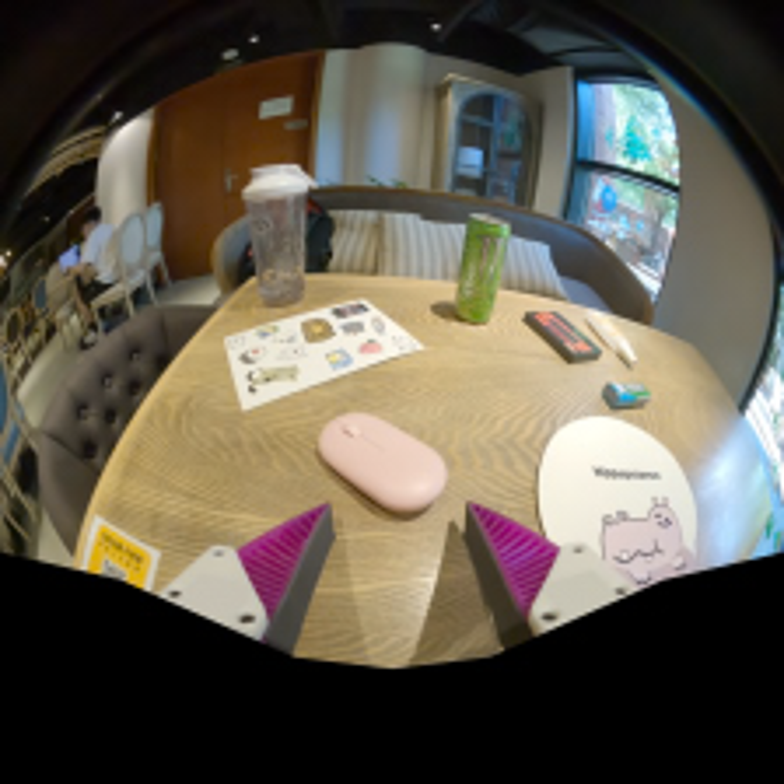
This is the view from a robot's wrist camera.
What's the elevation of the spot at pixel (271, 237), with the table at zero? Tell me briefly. Its height is 110 mm.
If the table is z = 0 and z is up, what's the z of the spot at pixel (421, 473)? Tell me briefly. It's 20 mm up.
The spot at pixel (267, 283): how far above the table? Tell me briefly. Its height is 40 mm.
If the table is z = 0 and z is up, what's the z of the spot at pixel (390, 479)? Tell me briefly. It's 20 mm up.
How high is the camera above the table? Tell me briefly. The camera is at 200 mm.
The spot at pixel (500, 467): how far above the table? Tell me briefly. It's 0 mm up.
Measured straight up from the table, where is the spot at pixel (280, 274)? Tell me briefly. It's 53 mm up.
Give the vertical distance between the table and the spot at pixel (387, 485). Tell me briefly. It's 19 mm up.
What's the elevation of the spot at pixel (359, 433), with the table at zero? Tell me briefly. Its height is 19 mm.
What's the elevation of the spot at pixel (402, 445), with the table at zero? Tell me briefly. It's 19 mm up.
